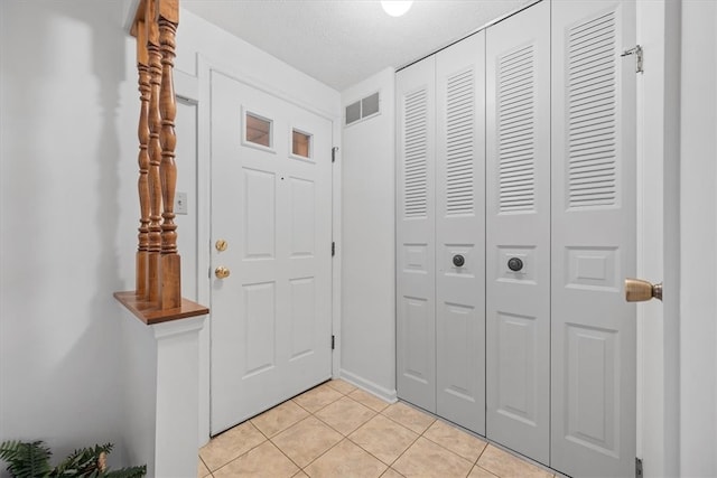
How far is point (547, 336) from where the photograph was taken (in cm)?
149

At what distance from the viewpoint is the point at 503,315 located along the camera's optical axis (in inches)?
64.4

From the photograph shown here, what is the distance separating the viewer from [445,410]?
1.85 metres

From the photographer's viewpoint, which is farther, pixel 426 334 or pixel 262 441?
pixel 426 334

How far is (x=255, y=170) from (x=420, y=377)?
1.74 metres

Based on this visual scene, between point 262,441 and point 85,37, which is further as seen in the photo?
point 262,441

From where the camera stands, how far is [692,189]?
1.22ft

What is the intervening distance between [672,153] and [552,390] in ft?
4.82

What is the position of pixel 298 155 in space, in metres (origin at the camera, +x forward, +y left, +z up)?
(2.19, 0.44, 0.62)

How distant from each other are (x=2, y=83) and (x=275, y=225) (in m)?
1.29

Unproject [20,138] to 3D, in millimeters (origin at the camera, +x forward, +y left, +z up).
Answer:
(1156, 1317, 393)

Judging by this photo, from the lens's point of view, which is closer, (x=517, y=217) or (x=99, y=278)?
(x=99, y=278)

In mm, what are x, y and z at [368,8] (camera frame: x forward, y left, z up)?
(1563, -50, 1216)

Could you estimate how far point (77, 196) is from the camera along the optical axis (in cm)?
126

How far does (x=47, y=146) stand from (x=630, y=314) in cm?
252

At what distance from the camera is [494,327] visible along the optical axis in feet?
5.46

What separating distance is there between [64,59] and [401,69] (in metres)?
1.82

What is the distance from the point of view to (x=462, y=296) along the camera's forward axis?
1791mm

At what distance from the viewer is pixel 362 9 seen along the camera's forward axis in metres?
1.57

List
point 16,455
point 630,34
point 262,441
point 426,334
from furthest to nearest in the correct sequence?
point 426,334, point 262,441, point 630,34, point 16,455

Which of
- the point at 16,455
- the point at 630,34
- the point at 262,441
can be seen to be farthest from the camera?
the point at 262,441

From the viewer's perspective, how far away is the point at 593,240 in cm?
136

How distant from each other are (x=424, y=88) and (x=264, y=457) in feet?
7.75
